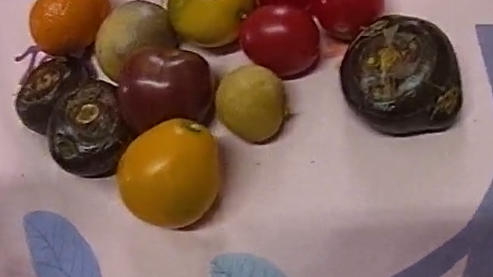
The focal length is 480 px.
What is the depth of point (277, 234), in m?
0.18
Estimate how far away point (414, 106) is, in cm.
16.7
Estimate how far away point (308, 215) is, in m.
0.18
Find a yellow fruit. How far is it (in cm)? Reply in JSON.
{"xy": [169, 170], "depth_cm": 16.3}
